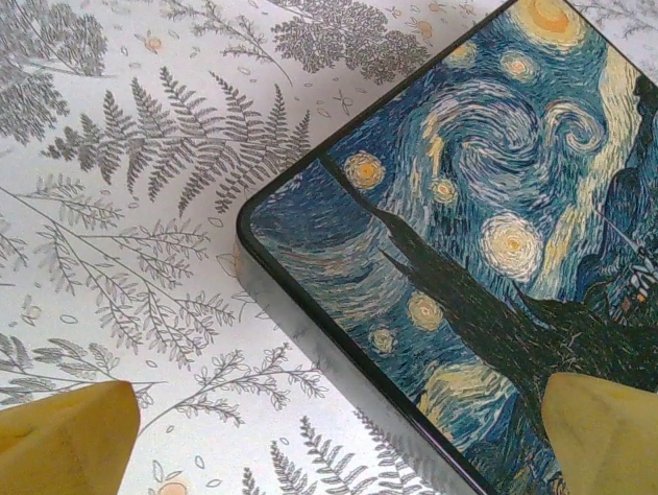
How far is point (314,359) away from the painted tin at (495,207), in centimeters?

12.3 cm

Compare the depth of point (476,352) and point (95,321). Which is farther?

Point (95,321)

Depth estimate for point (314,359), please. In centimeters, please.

22.4 cm

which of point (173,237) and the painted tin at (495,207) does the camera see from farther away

Point (173,237)

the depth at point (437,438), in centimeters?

14.9 cm

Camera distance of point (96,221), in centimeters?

22.4 cm

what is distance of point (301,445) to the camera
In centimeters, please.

21.5 cm

